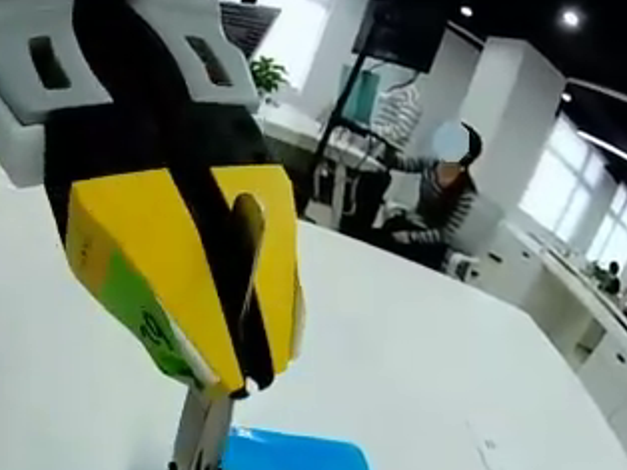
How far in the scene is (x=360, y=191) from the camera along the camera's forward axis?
2.540 metres

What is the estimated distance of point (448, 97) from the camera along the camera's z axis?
15.099ft

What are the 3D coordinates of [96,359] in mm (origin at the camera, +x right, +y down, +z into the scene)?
(-161, 92, 277)

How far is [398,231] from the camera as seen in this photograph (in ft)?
7.351

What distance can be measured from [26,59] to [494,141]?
14.334 ft

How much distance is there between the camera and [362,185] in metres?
2.523

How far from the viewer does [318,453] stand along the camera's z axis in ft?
0.801

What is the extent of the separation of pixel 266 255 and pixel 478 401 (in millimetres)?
521

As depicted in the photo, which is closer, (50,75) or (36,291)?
(50,75)

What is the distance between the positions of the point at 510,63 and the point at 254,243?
460.2 cm

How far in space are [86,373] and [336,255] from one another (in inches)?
19.53

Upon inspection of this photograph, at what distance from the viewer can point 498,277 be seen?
10.389ft

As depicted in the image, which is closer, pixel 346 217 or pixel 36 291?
pixel 36 291

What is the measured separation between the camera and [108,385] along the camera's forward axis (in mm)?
262

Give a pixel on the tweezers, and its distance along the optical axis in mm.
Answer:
(200, 429), 87 mm

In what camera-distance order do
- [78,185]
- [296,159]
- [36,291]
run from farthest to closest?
[296,159] → [36,291] → [78,185]

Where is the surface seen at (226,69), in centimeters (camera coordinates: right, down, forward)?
(-2.3, -5.0, 11.7)

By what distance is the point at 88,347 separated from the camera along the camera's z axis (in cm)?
28.3
